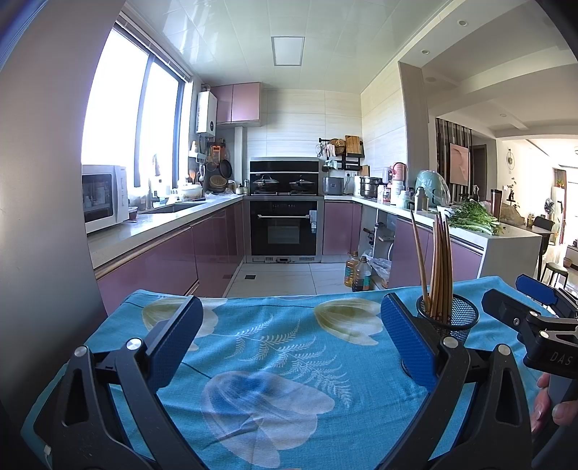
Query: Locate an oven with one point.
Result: (x=285, y=223)
